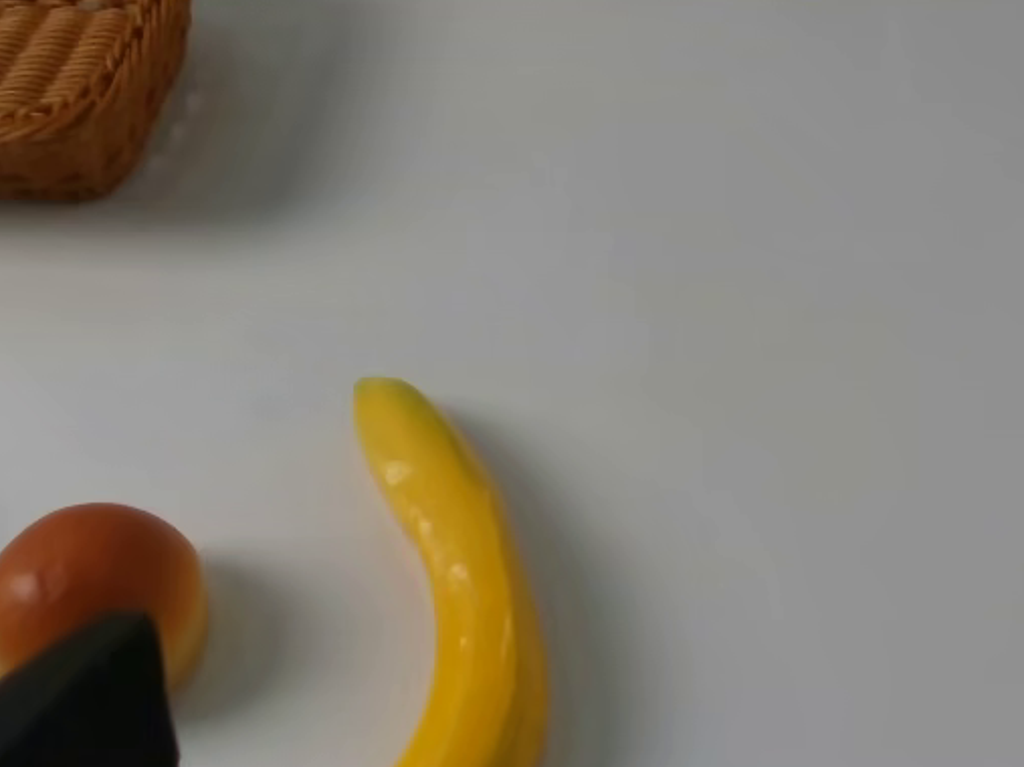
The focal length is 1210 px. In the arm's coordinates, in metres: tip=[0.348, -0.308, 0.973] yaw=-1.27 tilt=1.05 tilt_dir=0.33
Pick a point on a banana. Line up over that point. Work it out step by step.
Banana: at (471, 753)
Spot straight below the gripper: below the picture
Error right in the picture: about -0.048 m
Error up in the picture: about 0.066 m
Picture right, in the arm's axes = (cos(yaw), sin(yaw)) = (cos(-1.27), sin(-1.27)) = (0.296, -0.955)
Picture up, in the arm's axes = (-sin(yaw), cos(yaw)) = (0.955, 0.296)
Move = error right * picture right + error up * picture up = -0.048 * (0.296, -0.955) + 0.066 * (0.955, 0.296) = (0.049, 0.065) m
Target = tip + move = (0.348, -0.308) + (0.049, 0.065) = (0.397, -0.243) m
Distance to move = sqrt(0.049^2 + 0.065^2) = 0.081 m
Lined up before the move (within 0.02 m)? 0.081 >= 0.02, so no
